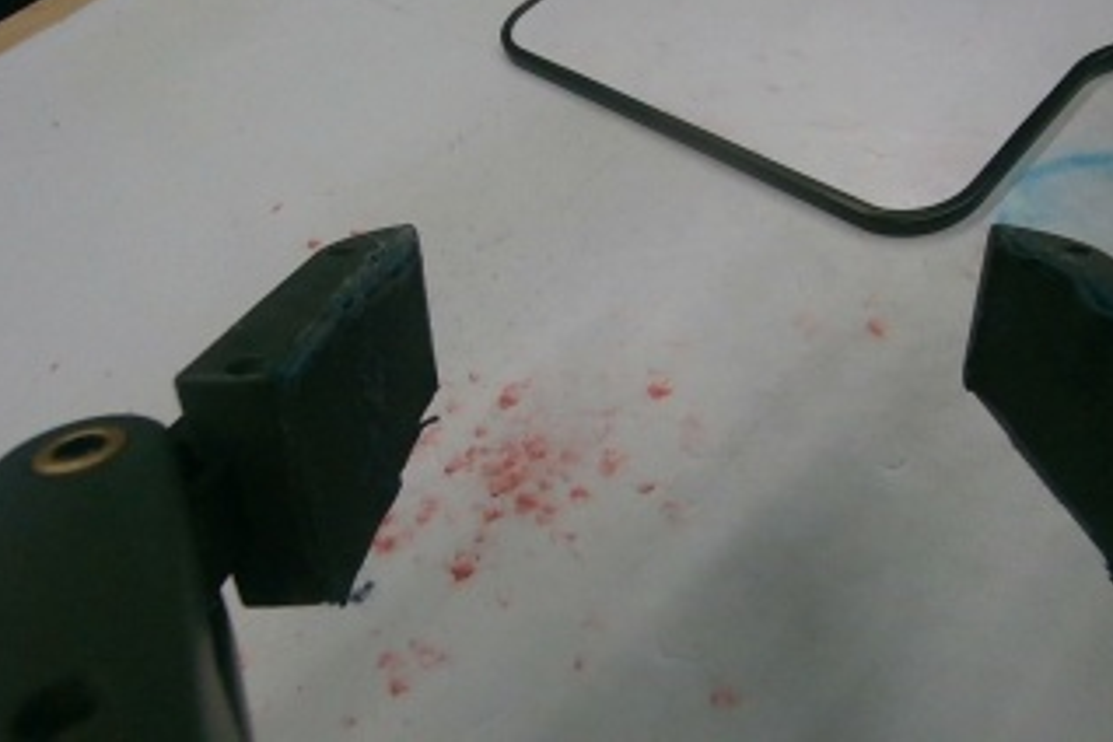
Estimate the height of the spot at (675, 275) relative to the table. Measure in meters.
0.000
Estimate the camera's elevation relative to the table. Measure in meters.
0.131
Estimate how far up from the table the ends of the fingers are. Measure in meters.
0.047
